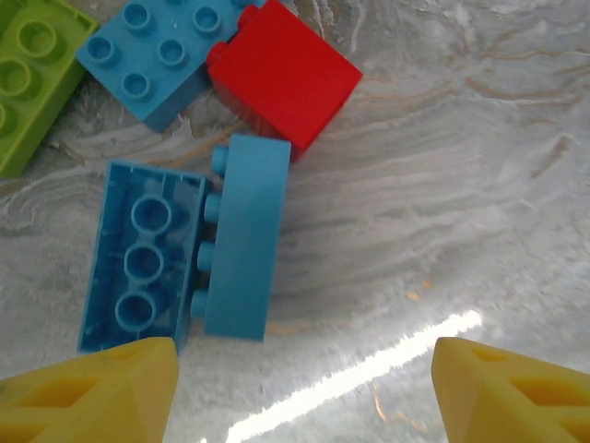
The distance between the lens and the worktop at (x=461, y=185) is 15 centimeters.
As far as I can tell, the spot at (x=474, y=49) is 15 centimeters from the camera.
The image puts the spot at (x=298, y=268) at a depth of 15 centimeters.
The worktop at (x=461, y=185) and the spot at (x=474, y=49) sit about 6 centimeters from each other.
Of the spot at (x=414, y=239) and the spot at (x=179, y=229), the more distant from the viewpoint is the spot at (x=414, y=239).
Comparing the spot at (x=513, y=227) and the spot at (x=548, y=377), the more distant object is the spot at (x=513, y=227).
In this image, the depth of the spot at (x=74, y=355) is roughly 14 centimeters.
